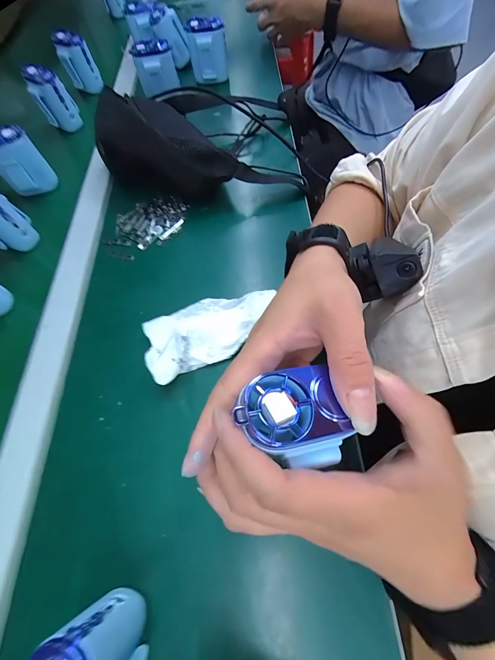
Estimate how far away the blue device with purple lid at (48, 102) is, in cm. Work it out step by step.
Opposite edges: (29, 64), (75, 131)
Real size ≈ 15.0 cm
Size in pixels = √((75 - 29)² + (131 - 64)²) = 81 px
Focal length ≈ 280 px
Distance from the camera = focal length × real size / size in pixels = 280 × 15.0 / 81 = 51.9 cm
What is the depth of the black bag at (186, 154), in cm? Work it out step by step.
Opposite edges: (95, 129), (307, 189)
Real size ≈ 33.0 cm
Size in pixels = √((307 - 95)² + (189 - 129)²) = 220 px
Distance from the camera = focal length × real size / size in pixels = 280 × 33.0 / 220 = 42.0 cm
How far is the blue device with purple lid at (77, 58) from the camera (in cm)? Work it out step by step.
Opposite edges: (62, 29), (92, 94)
Real size ≈ 14.5 cm
Size in pixels = √((92 - 62)² + (94 - 29)²) = 72 px
Distance from the camera = focal length × real size / size in pixels = 280 × 14.5 / 72 = 56.4 cm
